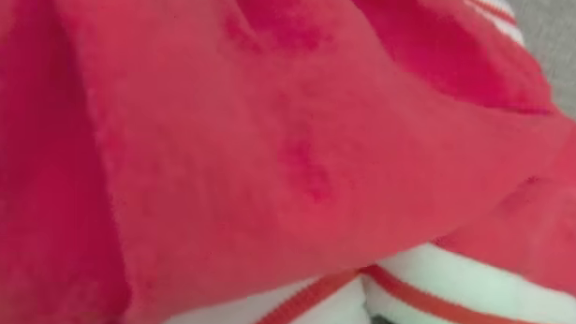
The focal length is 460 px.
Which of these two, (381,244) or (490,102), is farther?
(490,102)

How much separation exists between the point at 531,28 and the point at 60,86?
0.123 metres

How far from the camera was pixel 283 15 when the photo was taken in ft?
0.336

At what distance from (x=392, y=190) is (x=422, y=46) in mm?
42

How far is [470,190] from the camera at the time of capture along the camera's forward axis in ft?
0.287

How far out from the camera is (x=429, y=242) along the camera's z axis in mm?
87

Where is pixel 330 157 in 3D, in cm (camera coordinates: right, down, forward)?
(0.8, -0.1, 8.6)

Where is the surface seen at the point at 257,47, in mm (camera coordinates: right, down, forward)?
(-6, -23, 100)

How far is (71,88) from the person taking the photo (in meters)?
0.106

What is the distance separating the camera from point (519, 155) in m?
0.093

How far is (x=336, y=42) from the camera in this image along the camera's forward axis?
9.8 cm

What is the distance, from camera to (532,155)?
94mm

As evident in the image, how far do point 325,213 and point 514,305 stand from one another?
0.046 meters

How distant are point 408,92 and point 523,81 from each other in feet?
0.085

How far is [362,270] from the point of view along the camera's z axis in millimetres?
89

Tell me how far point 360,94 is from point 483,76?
1.29 inches

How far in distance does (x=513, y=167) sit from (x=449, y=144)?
16mm

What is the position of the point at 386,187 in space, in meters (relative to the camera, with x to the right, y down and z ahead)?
(0.018, 0.005, 0.083)

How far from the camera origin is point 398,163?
0.278 feet
